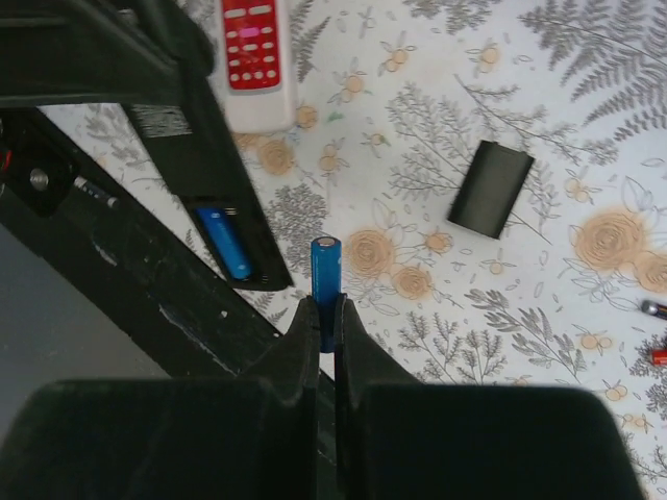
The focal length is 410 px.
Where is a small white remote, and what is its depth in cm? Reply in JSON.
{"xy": [261, 78], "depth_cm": 29.5}
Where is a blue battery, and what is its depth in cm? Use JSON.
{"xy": [325, 249], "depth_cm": 13.5}
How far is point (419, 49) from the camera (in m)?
0.282
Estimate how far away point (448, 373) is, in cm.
33.7
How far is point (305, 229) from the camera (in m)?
0.335
